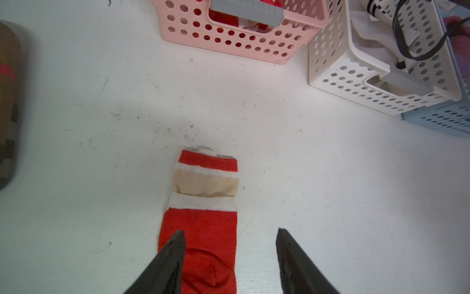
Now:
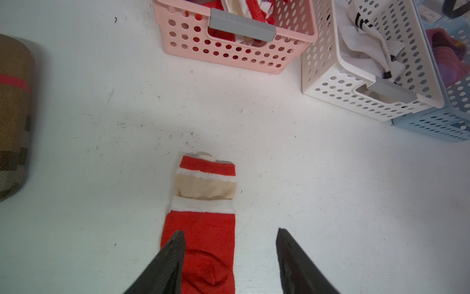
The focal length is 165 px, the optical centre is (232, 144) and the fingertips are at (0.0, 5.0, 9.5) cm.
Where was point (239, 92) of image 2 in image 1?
[241, 82]
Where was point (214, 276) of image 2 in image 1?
[214, 276]
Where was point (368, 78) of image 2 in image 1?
[382, 68]
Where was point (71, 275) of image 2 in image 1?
[64, 275]
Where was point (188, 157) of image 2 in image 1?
[187, 152]
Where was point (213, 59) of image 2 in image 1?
[215, 47]
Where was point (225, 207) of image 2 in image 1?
[226, 204]
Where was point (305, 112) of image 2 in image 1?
[312, 105]
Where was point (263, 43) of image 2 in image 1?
[268, 29]
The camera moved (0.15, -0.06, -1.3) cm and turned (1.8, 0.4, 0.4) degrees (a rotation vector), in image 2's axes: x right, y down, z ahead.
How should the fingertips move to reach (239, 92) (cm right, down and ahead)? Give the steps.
In image 1: (241, 82)
Lens distortion: small
With the camera's turn undone = (241, 82) rotated by (-1.8, -0.4, -0.4) degrees = (239, 88)
Disparity in y = 88 − 92 = -4 px, too small to triangulate
Depth by eye ≈ 26.1 cm
Right of the camera ≈ 1.1 cm
Down from the camera ≈ -7.8 cm
Offset = (right, down, depth) − fingertips = (1.1, -7.8, 26.1) − (0.0, 5.0, 9.5) = (1.1, -12.8, 16.6) cm
Between the fingers? no
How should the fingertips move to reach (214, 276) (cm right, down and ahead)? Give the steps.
In image 1: (214, 276)
Lens distortion: small
With the camera's turn undone = (214, 276) rotated by (-1.8, -0.4, -0.4) degrees = (213, 285)
Disparity in y = 285 − 276 = 9 px, too small to triangulate
Depth by eye ≈ 17.8 cm
Right of the camera ≈ -1.9 cm
Down from the camera ≈ 13.3 cm
Offset = (right, down, depth) − fingertips = (-1.9, 13.3, 17.8) − (0.0, 5.0, 9.5) = (-1.9, 8.3, 8.3) cm
Between the fingers? no
